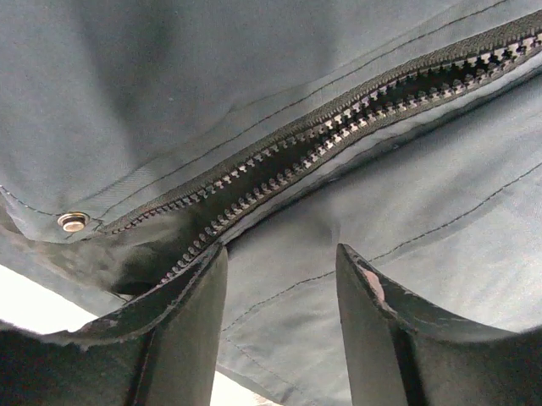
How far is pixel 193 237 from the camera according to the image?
155 millimetres

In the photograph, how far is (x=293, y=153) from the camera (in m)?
0.13

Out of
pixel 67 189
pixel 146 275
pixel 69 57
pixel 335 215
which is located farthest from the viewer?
pixel 146 275

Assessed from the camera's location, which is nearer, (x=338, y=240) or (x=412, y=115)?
(x=412, y=115)

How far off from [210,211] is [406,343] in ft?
0.32

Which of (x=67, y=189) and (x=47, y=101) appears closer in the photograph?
(x=47, y=101)

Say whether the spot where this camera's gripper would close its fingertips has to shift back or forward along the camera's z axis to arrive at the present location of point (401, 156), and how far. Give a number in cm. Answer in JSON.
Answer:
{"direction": "back", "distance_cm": 2.0}

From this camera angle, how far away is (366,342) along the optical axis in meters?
0.09

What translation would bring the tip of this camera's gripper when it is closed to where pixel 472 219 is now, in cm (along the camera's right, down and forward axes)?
(8.3, -1.2, 0.5)

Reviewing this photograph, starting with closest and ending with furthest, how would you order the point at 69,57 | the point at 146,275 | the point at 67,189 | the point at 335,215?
the point at 69,57 < the point at 67,189 < the point at 335,215 < the point at 146,275

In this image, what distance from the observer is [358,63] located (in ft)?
0.33

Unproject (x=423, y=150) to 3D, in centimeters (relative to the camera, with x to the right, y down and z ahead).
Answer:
(5.4, -1.8, 12.7)

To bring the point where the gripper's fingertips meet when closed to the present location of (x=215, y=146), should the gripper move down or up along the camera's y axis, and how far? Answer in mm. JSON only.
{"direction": "up", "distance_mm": 37}

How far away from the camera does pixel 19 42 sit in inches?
3.29

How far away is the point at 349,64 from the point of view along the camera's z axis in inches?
3.94

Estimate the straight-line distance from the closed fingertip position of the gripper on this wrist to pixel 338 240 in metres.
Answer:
0.03

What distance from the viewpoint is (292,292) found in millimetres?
187

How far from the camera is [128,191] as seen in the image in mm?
127

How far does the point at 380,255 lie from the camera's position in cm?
16.5

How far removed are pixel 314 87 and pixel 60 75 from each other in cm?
6.6

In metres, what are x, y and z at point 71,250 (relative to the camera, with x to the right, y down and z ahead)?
(-0.081, 0.020, 0.152)

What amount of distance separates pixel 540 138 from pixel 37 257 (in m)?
0.20

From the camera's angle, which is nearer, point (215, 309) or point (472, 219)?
point (215, 309)

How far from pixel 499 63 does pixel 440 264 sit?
10.2 centimetres

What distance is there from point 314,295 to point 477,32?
13.7 centimetres

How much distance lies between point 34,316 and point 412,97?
211 millimetres

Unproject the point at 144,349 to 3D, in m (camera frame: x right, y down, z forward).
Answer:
(-0.021, 0.025, 0.061)
